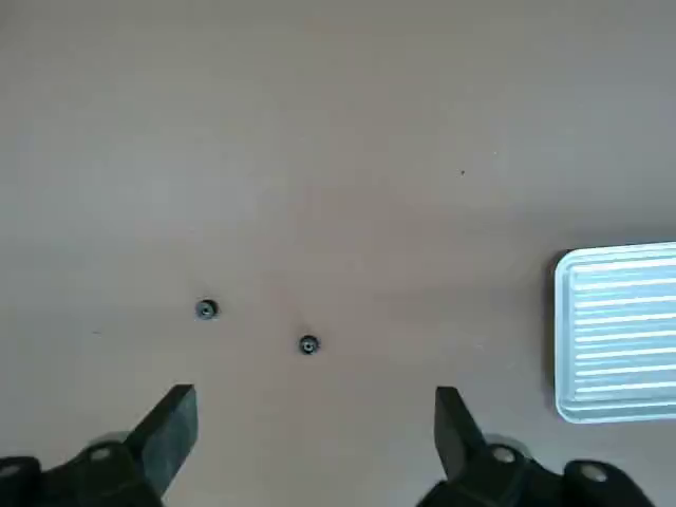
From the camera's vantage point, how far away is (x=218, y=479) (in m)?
0.494

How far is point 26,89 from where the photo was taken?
437 millimetres

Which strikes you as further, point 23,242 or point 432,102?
point 23,242

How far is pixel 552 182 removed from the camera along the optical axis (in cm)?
43.5

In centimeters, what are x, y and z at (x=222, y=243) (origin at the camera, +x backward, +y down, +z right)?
(-45.4, -1.8, -13.0)

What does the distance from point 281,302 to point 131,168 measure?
0.723ft

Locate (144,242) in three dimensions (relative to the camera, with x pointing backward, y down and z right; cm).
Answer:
(-45.6, -1.9, -21.9)

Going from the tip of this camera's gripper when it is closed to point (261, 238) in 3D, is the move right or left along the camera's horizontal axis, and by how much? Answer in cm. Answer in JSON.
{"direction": "left", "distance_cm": 7.8}

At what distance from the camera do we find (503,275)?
45.0 centimetres

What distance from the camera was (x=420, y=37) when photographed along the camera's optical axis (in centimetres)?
41.9

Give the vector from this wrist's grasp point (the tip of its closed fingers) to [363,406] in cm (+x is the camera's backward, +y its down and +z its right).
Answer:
(-31.9, 12.0, 3.6)

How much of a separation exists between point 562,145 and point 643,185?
98mm

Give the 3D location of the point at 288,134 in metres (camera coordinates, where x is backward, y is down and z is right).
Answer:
(-0.436, -0.133, -0.054)

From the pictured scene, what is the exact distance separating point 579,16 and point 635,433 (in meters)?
0.464

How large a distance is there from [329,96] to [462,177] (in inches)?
6.50

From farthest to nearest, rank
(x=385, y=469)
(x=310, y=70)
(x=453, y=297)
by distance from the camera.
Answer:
(x=385, y=469), (x=453, y=297), (x=310, y=70)

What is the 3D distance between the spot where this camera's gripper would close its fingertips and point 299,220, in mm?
308

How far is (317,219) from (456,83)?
0.203m

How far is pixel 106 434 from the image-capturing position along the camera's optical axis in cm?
49.0

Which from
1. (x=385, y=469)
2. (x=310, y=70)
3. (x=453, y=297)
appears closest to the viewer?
(x=310, y=70)

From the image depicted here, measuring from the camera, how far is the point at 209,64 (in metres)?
0.428

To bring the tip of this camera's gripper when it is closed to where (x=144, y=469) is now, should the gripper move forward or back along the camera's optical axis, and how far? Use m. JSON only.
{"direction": "back", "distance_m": 0.051}

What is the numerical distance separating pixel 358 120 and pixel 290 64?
9.1 cm

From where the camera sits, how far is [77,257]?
46.1 cm

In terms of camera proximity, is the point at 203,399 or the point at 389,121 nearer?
the point at 389,121

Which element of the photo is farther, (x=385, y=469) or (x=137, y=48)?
(x=385, y=469)

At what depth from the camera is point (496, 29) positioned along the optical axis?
41.5 centimetres
